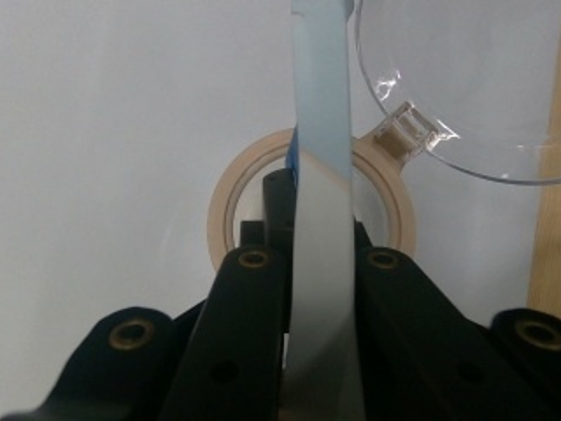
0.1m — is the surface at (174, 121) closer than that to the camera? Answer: no
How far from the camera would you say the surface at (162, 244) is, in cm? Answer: 23.1cm
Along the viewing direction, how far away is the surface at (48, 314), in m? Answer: 0.222m
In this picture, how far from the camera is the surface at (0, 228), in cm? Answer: 22.6cm
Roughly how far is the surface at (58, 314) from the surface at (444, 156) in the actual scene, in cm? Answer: 22.4cm
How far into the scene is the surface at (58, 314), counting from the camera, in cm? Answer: 22.2cm
